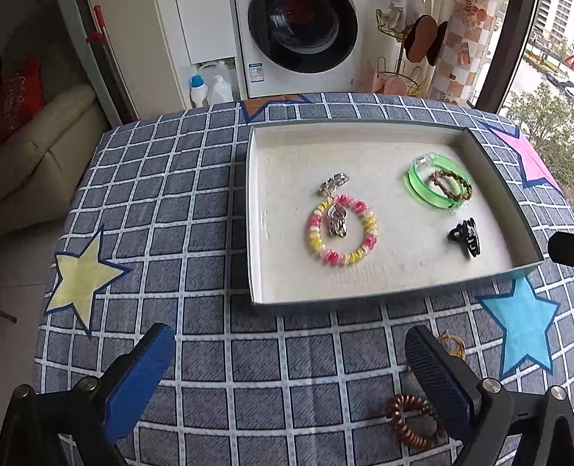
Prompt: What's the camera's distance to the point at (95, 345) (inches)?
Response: Roughly 7.8 inches.

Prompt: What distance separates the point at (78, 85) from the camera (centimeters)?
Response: Roughly 79.5 centimeters.

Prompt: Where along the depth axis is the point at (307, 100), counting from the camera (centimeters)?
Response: Roughly 37.9 centimeters.

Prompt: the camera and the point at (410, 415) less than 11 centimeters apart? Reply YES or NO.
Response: NO.

